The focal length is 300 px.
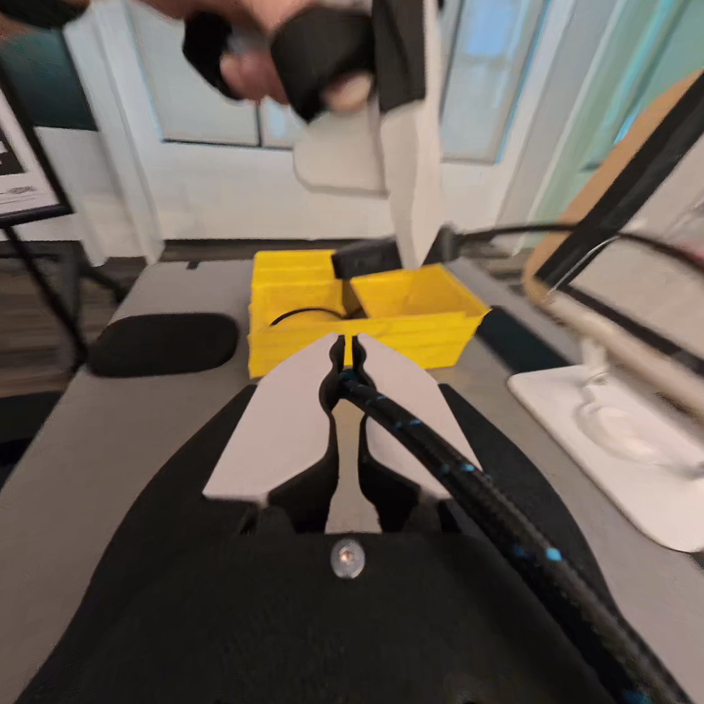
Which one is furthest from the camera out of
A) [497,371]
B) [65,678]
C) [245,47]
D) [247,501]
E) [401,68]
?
[497,371]

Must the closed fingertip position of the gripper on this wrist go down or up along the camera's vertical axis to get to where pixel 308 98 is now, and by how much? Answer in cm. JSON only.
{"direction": "up", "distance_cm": 8.4}

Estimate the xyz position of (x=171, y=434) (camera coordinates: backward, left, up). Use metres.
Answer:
(-0.316, 0.194, -0.089)

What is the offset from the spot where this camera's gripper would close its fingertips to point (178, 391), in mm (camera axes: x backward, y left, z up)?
(-218, 212, -55)

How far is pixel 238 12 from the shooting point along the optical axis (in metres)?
0.123

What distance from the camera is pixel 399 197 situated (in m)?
0.109

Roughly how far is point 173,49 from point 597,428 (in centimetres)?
302.4

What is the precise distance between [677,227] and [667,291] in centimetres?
5.6

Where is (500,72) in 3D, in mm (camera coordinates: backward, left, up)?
(-2510, -1264, 2376)

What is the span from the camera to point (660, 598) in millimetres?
232

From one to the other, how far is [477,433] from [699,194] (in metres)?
0.340

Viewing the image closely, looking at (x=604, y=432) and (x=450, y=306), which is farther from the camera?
(x=450, y=306)

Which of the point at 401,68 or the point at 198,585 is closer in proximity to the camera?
the point at 198,585

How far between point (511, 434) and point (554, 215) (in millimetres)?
3583

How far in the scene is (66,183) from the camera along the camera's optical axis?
1.990m

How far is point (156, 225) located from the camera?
242.7cm

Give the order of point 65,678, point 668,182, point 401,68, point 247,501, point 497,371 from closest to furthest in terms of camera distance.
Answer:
point 65,678 < point 247,501 < point 401,68 < point 668,182 < point 497,371

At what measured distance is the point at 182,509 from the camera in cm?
6.2

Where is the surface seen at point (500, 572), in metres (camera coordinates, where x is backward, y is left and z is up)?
(-0.048, -0.024, -0.036)

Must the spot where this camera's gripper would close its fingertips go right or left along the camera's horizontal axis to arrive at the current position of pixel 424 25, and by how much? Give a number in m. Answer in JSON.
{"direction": "right", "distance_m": 0.022}

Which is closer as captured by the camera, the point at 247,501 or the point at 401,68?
the point at 247,501

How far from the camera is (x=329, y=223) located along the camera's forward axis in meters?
2.818

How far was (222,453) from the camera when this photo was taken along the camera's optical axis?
7.3cm

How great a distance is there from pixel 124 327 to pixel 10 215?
1.685ft

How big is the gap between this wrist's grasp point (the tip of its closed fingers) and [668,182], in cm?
33.8

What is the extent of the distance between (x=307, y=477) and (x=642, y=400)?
53.2 centimetres

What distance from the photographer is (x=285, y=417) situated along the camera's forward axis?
0.083 metres
